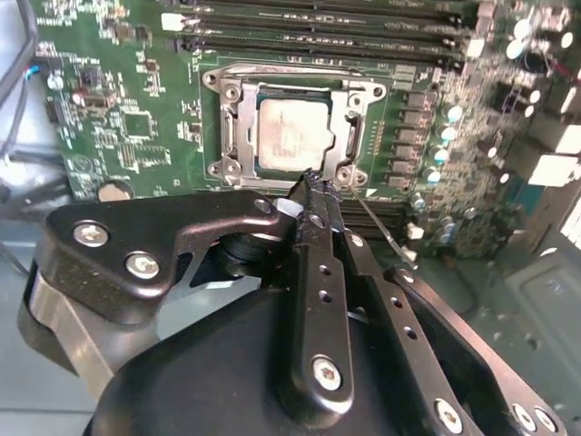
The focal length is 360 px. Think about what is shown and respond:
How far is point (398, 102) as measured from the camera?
0.21m

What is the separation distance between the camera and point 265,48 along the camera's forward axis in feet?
0.62

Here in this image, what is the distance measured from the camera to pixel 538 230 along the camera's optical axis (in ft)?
0.74

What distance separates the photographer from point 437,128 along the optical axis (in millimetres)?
215

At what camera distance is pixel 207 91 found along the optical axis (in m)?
0.20

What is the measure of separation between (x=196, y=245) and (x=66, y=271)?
3.1 cm

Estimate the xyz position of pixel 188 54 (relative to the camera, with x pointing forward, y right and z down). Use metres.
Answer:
(0.193, -0.054, -0.088)

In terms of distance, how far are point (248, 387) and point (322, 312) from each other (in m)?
0.02

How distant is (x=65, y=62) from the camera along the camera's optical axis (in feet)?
0.64

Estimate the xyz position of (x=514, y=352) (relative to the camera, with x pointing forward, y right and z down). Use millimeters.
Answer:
(202, 128, 77)

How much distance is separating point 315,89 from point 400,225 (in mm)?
112

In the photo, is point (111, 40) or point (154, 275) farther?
point (111, 40)

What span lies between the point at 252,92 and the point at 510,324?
0.658 ft

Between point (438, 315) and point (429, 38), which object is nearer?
point (438, 315)

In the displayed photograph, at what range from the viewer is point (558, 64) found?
0.19 metres

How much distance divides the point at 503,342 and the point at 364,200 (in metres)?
0.12

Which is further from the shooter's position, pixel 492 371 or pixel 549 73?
pixel 549 73

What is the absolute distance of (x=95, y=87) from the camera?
201 millimetres

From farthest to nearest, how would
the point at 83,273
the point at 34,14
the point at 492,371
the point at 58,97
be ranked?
the point at 58,97 > the point at 34,14 > the point at 492,371 > the point at 83,273

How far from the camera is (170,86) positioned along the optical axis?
0.664 ft

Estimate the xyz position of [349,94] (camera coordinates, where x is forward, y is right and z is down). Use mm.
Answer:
(200, 34, -67)

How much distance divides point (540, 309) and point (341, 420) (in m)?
0.19

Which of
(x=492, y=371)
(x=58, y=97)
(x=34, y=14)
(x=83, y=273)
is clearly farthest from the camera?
(x=58, y=97)
